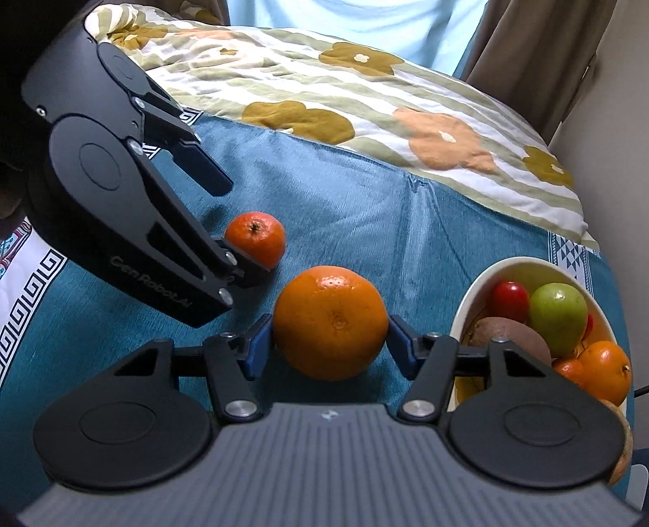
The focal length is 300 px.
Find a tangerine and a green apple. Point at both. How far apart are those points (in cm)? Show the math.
Tangerine: pixel (256, 237), depth ≈ 17.0 cm
Green apple: pixel (559, 316), depth ≈ 15.2 cm
Offset across the image ≈ 19.9 cm
Depth offset = 17.0 - 15.2 = 1.8 cm
Total distance = √(offset across the image² + depth offset²) = √(19.9² + 1.8²) = 20.0 cm
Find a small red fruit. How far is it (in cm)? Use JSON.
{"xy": [510, 300], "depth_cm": 17.1}
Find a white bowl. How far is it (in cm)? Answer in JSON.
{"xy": [523, 266], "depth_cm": 18.9}
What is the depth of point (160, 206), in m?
0.099
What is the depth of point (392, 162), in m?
0.601
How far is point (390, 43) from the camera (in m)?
1.160
